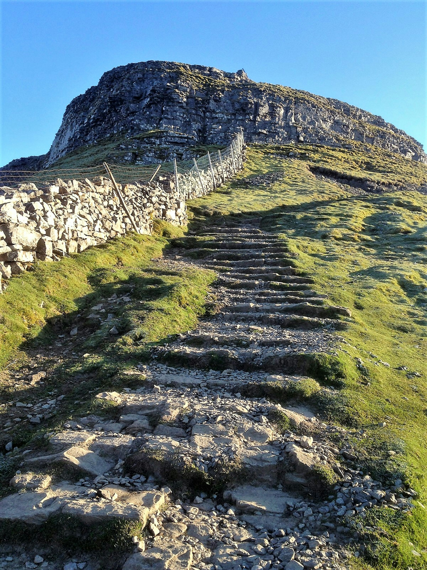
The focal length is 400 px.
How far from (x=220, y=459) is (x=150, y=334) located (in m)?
5.65

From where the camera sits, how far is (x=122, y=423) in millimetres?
7703

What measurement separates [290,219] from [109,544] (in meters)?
29.0

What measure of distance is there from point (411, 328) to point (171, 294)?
9156 millimetres

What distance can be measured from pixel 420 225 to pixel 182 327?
94.3 feet

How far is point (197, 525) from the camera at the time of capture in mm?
5457

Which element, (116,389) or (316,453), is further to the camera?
(116,389)

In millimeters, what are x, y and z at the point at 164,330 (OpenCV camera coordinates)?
(-1504, 1401, 12219)

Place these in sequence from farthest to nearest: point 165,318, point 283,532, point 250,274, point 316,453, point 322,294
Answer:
point 250,274 > point 322,294 > point 165,318 > point 316,453 > point 283,532

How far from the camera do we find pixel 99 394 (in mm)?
8508

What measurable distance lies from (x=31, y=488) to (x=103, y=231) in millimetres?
14071

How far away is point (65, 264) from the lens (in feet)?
48.8

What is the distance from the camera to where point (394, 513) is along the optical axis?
5.62 metres

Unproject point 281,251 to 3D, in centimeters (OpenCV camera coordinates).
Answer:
(375, -184, 2186)

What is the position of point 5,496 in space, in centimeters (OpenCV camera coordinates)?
(-305, 309, 582)

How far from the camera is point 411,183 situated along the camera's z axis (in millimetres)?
65125

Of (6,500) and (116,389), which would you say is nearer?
(6,500)

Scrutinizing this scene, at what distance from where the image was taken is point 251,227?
28766 millimetres

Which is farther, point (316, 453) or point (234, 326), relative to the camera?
point (234, 326)

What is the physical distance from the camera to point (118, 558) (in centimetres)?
492

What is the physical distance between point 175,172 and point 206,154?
1475 inches

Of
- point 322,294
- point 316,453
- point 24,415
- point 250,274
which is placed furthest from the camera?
point 250,274

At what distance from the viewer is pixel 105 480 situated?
614 cm
